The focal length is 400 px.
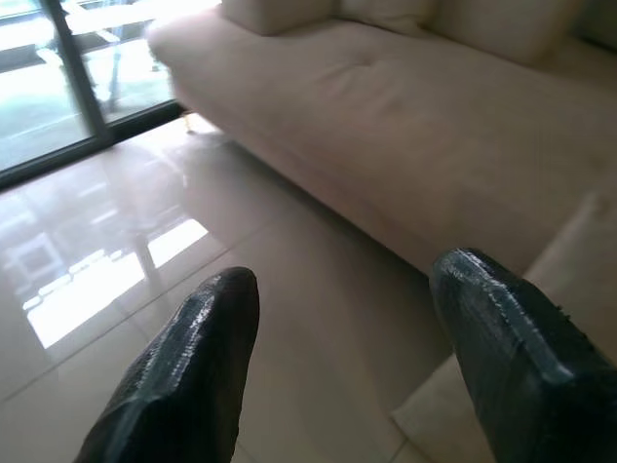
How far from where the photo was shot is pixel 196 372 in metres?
0.063

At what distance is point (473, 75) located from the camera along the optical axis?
102.8cm

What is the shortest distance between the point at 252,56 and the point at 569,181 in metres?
0.753

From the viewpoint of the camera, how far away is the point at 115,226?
0.976 metres

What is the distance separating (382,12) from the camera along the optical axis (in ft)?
3.569

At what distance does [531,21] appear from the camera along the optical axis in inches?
39.60

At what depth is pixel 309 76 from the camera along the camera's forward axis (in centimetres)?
91.2

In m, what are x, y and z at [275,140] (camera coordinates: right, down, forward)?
(-0.075, -0.204, 0.899)

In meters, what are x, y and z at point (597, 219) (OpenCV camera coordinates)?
(0.331, -0.013, 0.452)

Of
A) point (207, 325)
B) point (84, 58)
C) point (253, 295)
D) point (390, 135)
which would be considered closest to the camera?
point (207, 325)

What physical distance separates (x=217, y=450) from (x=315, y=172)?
0.824m

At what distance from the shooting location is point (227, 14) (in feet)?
3.500

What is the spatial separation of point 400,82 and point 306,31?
12.70 inches

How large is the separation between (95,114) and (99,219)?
369 millimetres

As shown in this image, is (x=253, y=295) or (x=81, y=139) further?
(x=81, y=139)

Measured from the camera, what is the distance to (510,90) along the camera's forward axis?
3.252 ft

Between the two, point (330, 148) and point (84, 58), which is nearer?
point (330, 148)

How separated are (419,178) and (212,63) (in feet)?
1.845

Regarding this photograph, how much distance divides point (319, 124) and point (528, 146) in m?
0.456

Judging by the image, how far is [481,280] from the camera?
0.079 metres

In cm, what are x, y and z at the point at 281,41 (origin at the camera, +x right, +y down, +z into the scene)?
(-7.0, -48.5, 101.2)

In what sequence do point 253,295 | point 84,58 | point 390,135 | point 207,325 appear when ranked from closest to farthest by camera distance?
1. point 207,325
2. point 253,295
3. point 390,135
4. point 84,58

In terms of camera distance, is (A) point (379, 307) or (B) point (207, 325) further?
(A) point (379, 307)
